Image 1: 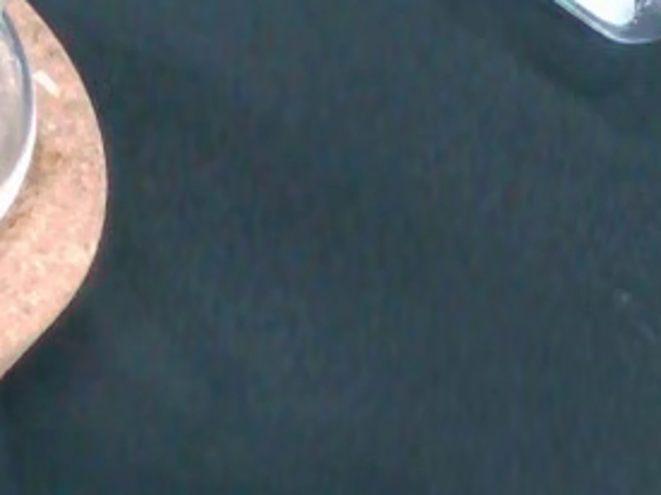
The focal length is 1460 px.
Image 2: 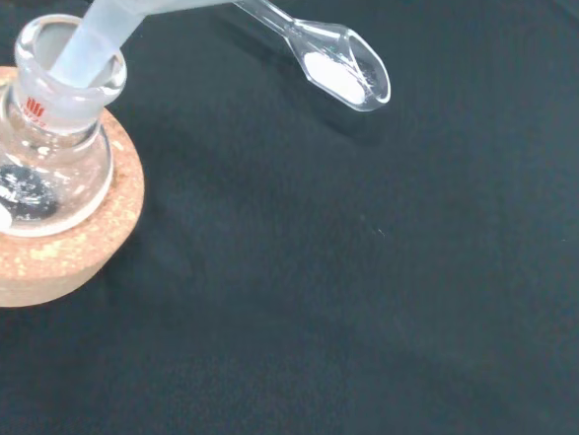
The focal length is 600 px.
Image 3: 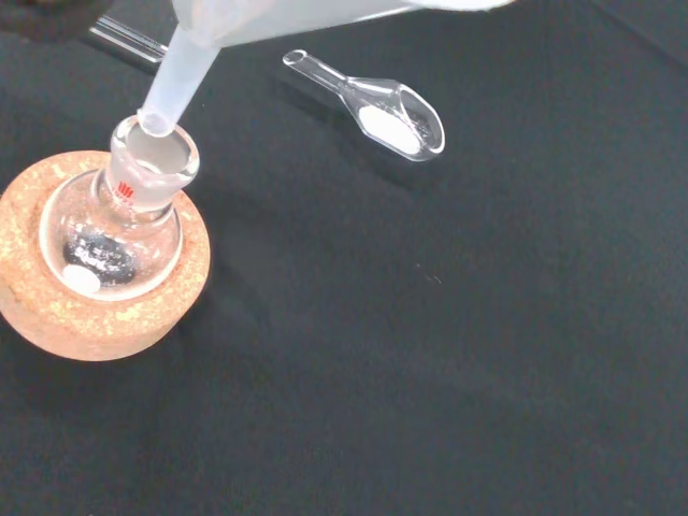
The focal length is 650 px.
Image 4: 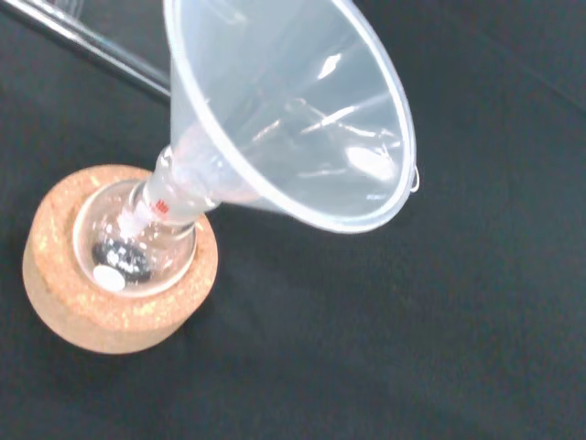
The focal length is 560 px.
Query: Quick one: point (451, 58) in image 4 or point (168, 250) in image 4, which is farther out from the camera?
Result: point (451, 58) in image 4
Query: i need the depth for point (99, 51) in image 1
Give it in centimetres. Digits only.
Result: 26.5
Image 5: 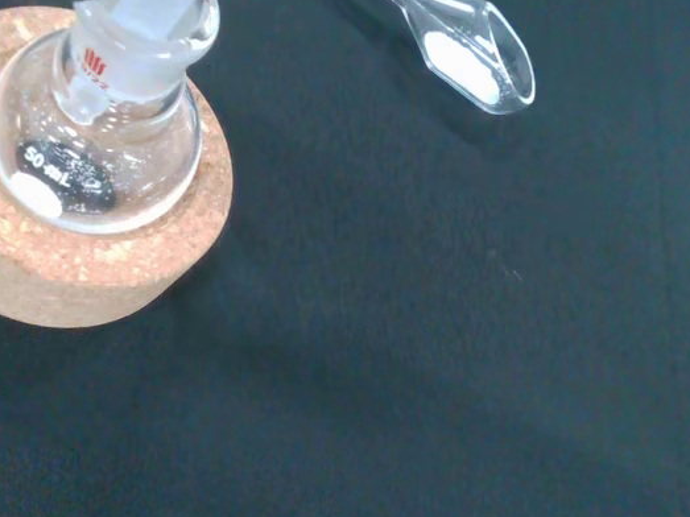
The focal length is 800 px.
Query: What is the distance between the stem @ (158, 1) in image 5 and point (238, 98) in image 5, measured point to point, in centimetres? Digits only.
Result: 12.7
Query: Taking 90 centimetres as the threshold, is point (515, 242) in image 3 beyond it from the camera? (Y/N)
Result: N
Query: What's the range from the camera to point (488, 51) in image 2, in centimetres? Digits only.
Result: 46.6
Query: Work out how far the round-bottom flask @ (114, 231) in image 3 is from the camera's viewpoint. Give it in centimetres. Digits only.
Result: 22.8
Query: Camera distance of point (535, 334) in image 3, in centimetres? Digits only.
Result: 38.5
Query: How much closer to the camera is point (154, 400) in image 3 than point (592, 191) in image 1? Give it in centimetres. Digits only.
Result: 5.9
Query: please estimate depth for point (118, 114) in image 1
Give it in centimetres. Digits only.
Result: 26.1
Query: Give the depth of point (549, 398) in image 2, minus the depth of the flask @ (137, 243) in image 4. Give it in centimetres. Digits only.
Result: 11.6
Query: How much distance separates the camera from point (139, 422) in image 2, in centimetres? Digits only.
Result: 21.3
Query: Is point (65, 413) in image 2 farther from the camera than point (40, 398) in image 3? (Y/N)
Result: N
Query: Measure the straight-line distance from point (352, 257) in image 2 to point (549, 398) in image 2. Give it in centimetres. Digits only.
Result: 14.5
